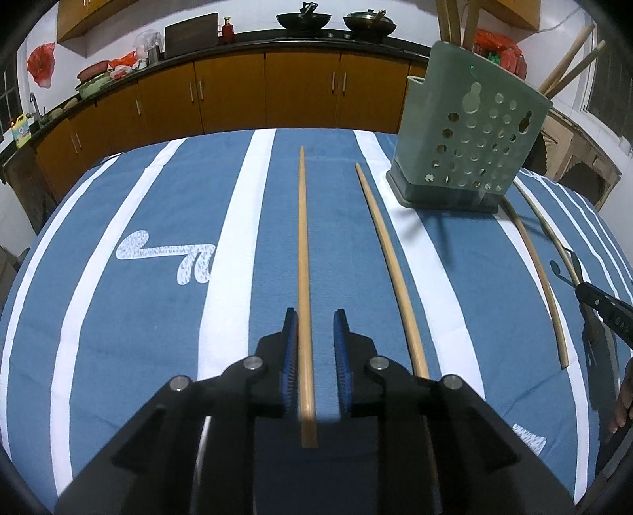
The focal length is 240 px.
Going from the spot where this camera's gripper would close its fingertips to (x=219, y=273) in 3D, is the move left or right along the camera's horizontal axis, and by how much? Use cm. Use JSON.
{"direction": "left", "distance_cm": 6.1}

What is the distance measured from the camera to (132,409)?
0.085 m

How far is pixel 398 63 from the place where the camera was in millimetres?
911

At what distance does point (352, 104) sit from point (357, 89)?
97 mm

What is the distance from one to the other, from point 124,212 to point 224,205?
11.5 centimetres

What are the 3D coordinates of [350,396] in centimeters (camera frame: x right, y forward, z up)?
(1.1, 6.6, -4.2)

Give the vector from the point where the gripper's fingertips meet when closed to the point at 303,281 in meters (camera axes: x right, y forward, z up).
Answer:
(-0.007, 0.014, 0.021)

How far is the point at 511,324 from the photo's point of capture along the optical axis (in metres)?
0.127

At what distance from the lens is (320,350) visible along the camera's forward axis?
0.120 m

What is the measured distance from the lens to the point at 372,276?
0.151 meters

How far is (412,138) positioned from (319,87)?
117.7 centimetres

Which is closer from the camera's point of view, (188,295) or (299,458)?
(299,458)

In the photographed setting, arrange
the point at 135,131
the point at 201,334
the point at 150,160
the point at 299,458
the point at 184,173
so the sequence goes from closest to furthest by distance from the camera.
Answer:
1. the point at 299,458
2. the point at 201,334
3. the point at 184,173
4. the point at 150,160
5. the point at 135,131

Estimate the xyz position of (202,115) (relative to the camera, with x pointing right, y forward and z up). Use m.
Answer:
(-0.633, 1.077, 0.799)

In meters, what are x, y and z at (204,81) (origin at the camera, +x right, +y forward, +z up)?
(-0.585, 0.923, 0.927)

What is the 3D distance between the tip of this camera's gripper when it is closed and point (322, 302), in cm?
1.3

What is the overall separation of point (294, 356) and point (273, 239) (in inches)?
3.66

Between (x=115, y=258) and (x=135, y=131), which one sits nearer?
(x=115, y=258)

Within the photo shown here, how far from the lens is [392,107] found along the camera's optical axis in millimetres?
1128

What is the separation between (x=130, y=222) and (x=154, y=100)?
136.4 cm

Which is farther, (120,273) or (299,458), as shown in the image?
(120,273)

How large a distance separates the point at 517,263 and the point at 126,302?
0.316 meters

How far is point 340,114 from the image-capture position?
1173 mm

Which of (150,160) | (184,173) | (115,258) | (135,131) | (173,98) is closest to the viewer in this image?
(115,258)

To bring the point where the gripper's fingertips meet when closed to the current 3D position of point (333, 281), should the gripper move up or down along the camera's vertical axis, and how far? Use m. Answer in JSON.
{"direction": "up", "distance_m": 0.021}

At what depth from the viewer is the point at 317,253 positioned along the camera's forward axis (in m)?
0.161

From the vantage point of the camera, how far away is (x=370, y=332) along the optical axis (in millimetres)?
127
